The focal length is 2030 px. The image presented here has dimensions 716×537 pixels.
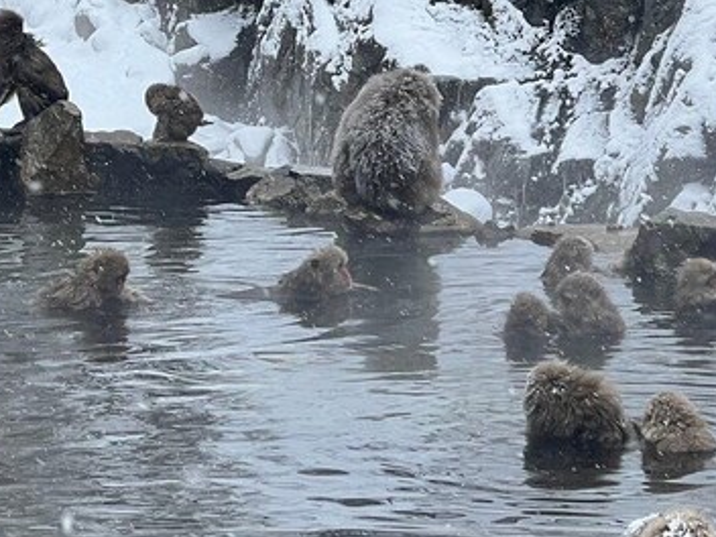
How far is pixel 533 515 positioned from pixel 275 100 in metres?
16.6

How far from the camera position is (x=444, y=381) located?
38.9 ft

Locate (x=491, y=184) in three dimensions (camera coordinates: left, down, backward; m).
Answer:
(-1.45, -0.92, -22.16)

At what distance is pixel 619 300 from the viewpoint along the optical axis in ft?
49.0

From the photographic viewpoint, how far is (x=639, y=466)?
9.82m

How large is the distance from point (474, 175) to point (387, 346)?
9.51 m

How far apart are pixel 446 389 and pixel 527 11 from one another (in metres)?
11.8

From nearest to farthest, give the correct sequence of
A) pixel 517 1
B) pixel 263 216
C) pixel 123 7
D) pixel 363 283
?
pixel 363 283, pixel 263 216, pixel 517 1, pixel 123 7

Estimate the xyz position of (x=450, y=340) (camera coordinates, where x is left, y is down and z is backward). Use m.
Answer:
(-0.60, 0.47, -13.17)

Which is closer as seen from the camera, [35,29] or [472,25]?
[472,25]

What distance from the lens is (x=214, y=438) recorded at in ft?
34.0

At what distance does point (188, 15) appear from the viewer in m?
27.2

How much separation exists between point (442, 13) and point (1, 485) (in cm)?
1439

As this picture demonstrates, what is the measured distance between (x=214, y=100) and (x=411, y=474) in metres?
17.6

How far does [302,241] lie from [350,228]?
2.49 ft

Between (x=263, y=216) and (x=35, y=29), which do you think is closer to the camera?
(x=263, y=216)

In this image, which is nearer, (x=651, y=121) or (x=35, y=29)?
(x=651, y=121)

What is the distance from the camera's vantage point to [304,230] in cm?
1817

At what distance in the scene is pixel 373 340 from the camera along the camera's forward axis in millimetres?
13136

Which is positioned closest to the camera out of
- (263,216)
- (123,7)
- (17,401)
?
(17,401)

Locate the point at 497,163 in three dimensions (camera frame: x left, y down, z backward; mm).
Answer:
(-1520, -1140, -22221)

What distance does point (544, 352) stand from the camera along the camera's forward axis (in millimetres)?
12647

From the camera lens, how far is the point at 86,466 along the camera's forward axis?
981 centimetres
